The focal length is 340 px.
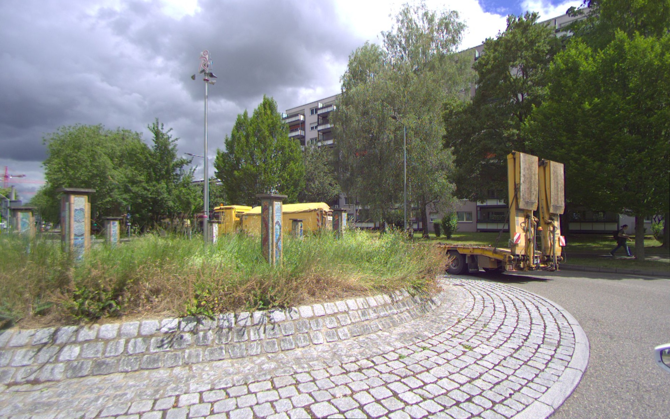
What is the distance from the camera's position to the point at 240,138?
892 inches

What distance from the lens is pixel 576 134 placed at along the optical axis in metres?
13.0

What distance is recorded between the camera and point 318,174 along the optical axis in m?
51.2

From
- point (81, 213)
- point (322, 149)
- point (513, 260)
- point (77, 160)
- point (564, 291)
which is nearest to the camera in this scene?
point (81, 213)

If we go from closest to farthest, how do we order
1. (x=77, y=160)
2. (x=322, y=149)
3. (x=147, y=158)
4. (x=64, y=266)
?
(x=64, y=266)
(x=147, y=158)
(x=322, y=149)
(x=77, y=160)

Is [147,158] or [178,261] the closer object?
[178,261]

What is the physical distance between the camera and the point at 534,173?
954 centimetres

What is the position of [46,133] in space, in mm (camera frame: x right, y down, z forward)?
(-51645, -13436, 61030)

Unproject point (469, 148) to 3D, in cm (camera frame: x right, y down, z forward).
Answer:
(762, -353, 1985)

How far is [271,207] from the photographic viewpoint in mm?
6035

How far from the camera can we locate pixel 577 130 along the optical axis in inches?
514

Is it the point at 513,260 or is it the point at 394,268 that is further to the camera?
the point at 513,260

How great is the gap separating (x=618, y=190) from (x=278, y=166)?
67.5ft

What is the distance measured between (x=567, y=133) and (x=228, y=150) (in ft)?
65.3

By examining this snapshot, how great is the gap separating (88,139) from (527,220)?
231 ft

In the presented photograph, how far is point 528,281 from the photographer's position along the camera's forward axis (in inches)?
367

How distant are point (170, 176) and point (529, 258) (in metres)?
47.1

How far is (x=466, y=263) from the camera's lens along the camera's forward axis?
35.2ft

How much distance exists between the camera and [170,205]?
44396mm

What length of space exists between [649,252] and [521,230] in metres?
12.2

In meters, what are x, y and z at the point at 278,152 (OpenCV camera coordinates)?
(-4.06, -3.94, 23.70)

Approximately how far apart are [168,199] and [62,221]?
4029 centimetres
